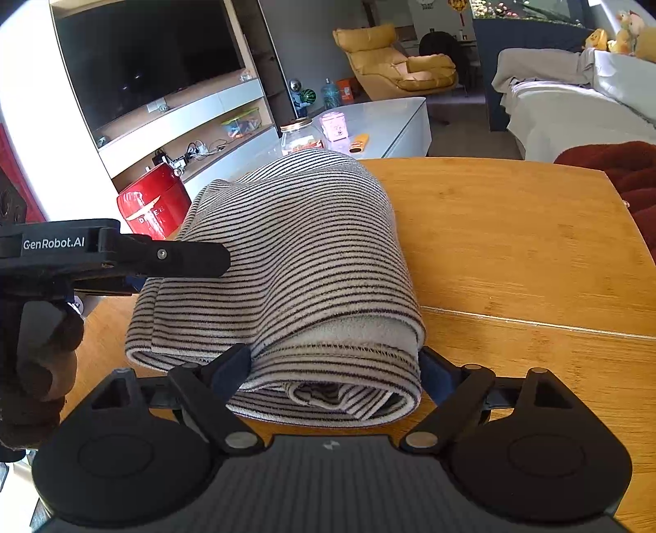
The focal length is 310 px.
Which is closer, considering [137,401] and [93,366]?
[137,401]

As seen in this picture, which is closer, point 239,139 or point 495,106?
point 495,106

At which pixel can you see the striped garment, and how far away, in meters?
(295,254), 0.138 meters

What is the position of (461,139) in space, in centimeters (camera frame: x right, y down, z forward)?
(89.8, -96.8, 182.6)

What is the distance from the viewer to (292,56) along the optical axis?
2.879 meters

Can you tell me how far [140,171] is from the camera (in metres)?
1.854

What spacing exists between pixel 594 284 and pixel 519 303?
6.8 cm

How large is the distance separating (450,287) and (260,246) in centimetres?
12.8

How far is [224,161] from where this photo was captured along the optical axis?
2.254 meters

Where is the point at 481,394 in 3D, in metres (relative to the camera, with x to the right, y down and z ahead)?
(0.040, 0.031, 0.071)

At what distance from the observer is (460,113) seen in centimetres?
238.3

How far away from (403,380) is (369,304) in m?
0.032

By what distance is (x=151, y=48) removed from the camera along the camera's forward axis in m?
1.485

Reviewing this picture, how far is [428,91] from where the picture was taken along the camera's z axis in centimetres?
186.4

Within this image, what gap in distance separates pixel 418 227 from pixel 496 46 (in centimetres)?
219.3

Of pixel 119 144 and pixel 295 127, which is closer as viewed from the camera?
pixel 295 127

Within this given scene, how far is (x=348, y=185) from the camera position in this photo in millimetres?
168

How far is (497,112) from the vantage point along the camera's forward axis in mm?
1750
